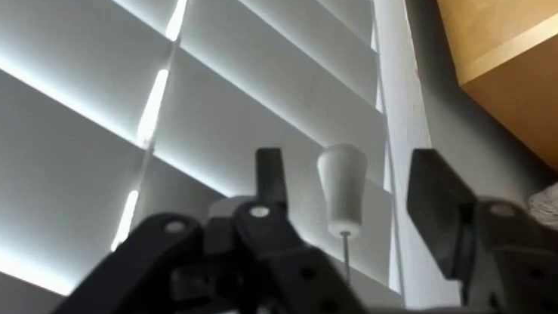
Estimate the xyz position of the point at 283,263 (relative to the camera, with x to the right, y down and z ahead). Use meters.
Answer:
(0.001, 0.019, 0.100)

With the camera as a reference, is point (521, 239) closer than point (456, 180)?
Yes

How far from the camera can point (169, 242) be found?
111mm

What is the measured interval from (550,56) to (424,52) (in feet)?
0.372

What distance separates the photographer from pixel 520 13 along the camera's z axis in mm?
546

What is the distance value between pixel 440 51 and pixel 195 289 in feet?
1.779

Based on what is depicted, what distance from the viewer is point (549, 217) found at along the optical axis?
624 mm

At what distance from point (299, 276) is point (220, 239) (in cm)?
3.1

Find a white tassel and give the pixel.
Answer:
(343, 186)

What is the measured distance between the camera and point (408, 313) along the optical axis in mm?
99

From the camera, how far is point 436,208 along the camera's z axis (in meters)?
0.149

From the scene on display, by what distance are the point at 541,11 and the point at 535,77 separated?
0.205 feet

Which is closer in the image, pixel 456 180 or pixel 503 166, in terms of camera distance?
pixel 456 180

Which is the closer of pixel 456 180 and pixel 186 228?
pixel 186 228

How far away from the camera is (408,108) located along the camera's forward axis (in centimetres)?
38.5

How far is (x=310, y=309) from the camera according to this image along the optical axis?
0.292 ft

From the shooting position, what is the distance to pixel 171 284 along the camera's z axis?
109mm

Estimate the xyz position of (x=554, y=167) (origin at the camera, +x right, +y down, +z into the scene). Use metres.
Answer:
(0.314, 0.011, 0.661)
